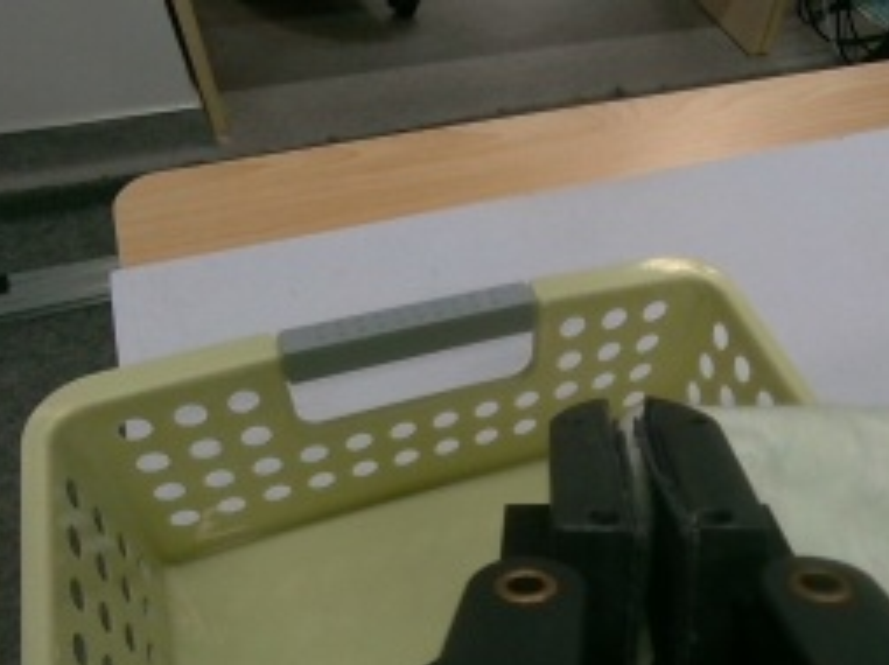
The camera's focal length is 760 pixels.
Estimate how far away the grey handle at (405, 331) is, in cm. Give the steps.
Actual size ≈ 7.9 cm
Opposite edges: (281, 359), (537, 303)
Size in the image = √((537 - 281)² + (359 - 303)²) = 262 px
Depth = focal length × actual size / size in the image = 760 × 7.9 / 262 = 22.9 cm
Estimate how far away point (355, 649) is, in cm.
25.0
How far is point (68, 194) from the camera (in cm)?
123.5
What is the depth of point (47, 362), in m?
1.069
